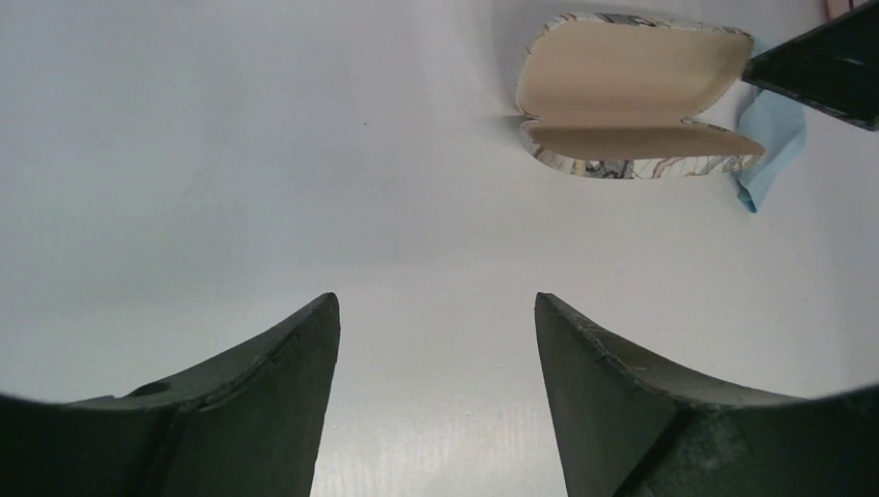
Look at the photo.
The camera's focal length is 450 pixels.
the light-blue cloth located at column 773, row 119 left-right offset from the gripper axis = Right: 244 millimetres
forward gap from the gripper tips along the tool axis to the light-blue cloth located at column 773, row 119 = 196 millimetres
